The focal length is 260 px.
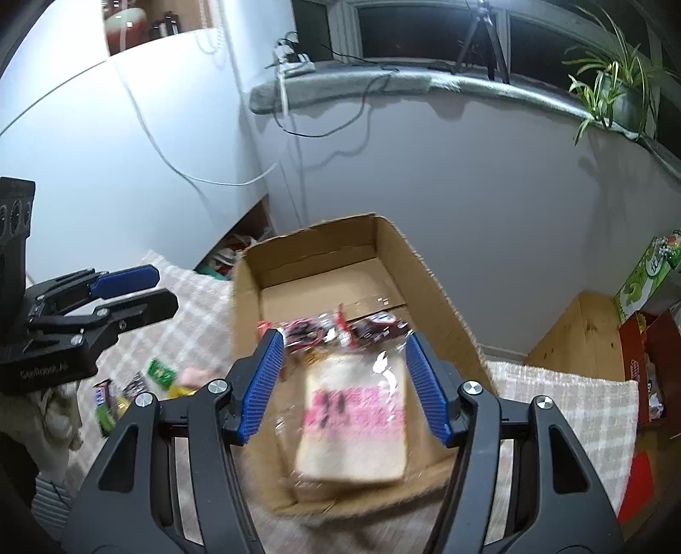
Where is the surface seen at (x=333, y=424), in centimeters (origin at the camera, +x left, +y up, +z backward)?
(0.6, -11.0, -16.3)

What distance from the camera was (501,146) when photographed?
398mm

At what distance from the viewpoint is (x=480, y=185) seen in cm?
47.4

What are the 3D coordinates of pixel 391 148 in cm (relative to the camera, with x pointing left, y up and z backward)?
(-10.4, 25.5, -50.6)

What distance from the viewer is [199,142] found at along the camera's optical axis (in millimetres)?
476

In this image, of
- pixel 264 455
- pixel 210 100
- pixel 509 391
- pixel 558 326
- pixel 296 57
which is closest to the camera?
pixel 264 455

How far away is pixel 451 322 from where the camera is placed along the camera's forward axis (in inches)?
7.64

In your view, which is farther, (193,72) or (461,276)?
(461,276)

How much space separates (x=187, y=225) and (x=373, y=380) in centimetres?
53.3

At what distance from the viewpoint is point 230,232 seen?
2.635 feet

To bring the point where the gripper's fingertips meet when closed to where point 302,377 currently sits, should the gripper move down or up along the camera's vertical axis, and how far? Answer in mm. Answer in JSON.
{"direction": "down", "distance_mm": 50}

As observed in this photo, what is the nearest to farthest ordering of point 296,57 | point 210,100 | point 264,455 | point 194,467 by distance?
1. point 194,467
2. point 264,455
3. point 210,100
4. point 296,57

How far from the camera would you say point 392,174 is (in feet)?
1.806

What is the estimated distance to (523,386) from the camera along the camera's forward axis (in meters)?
0.188

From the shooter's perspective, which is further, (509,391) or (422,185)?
(422,185)

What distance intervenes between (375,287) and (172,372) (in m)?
0.257

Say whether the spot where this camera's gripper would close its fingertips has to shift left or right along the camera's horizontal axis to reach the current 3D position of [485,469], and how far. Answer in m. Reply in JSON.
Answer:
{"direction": "right", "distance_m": 0.033}

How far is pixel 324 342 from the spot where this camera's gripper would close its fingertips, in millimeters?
100

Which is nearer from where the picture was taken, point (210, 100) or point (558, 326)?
point (210, 100)

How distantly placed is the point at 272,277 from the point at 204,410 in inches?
9.81

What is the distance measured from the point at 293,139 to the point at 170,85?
0.333 metres

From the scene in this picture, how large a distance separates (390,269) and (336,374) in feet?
0.480

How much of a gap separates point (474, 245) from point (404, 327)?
19.12 inches

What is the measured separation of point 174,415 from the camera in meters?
0.061

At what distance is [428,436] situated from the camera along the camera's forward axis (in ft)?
0.560

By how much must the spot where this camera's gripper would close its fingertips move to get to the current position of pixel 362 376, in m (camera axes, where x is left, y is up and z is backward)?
(-0.014, -0.043, -0.053)

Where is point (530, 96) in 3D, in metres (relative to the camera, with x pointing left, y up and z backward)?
(-0.338, 0.308, -0.300)
